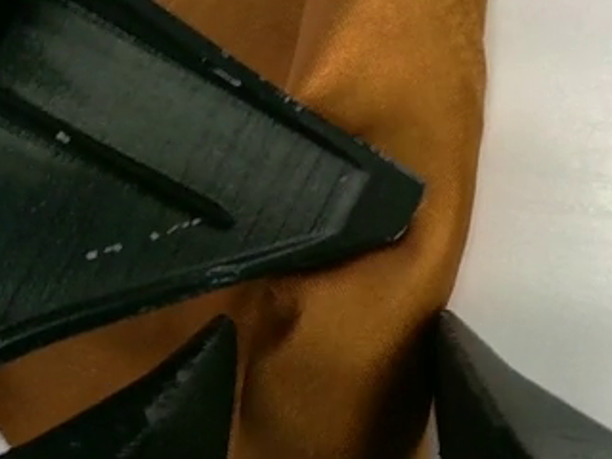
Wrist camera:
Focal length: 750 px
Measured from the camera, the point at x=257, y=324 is 15.4 cm away.
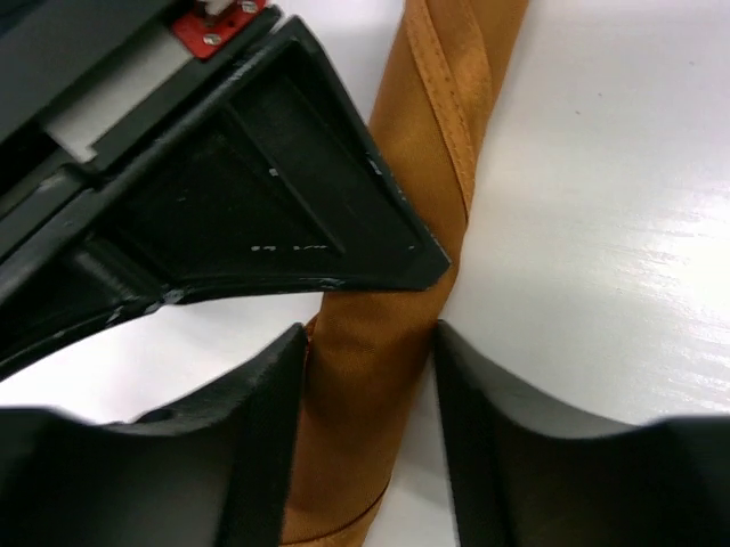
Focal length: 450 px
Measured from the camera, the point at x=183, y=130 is 8.6 cm away.
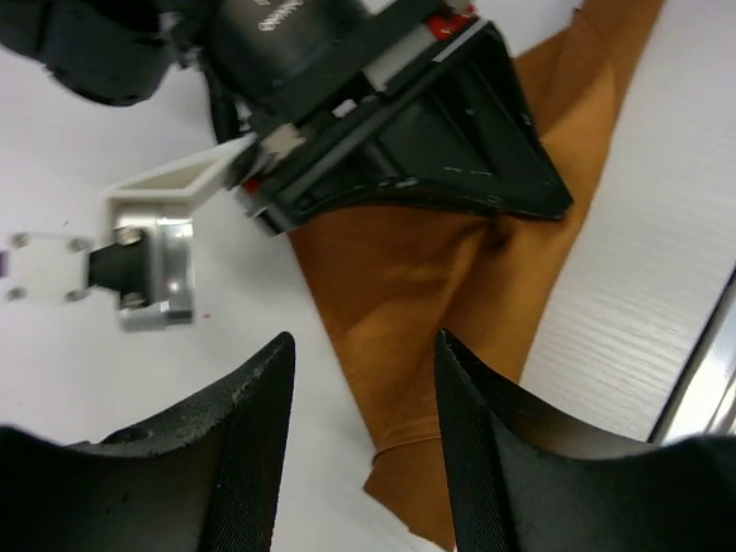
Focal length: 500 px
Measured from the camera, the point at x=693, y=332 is 19.6 cm away.
